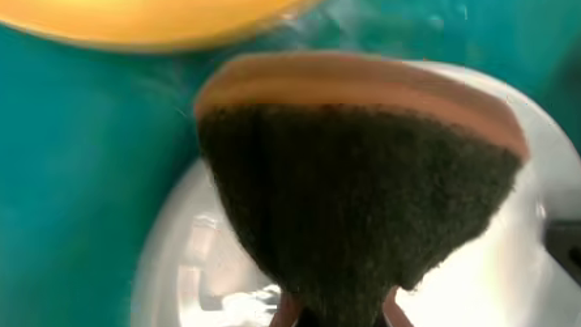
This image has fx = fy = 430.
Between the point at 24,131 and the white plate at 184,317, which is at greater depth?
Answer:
The white plate at 184,317 is farther.
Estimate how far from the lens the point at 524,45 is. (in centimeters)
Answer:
15.9 cm, roughly.
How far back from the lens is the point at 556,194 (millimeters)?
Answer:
165 mm from the camera.
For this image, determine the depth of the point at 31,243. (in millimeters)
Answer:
That's 155 mm.
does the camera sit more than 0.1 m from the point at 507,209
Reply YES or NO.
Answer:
YES
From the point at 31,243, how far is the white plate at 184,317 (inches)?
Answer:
My estimate is 2.3 in.
